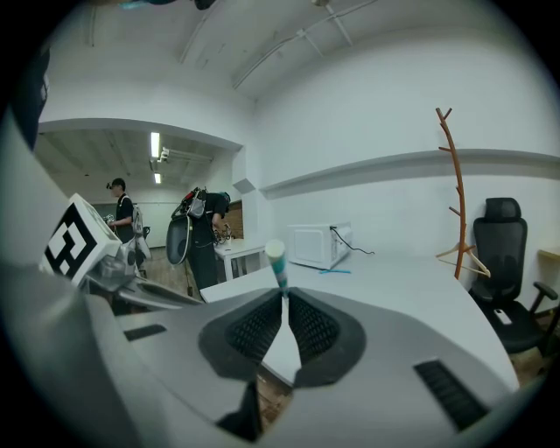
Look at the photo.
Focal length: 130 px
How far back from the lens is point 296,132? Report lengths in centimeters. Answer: 128.5cm
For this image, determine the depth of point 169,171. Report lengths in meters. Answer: 3.687m
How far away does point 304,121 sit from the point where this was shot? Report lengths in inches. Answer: 47.5in
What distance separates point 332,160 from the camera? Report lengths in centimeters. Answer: 105.0cm
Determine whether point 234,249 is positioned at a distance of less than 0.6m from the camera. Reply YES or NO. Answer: NO
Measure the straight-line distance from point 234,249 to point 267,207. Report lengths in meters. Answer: 0.770m
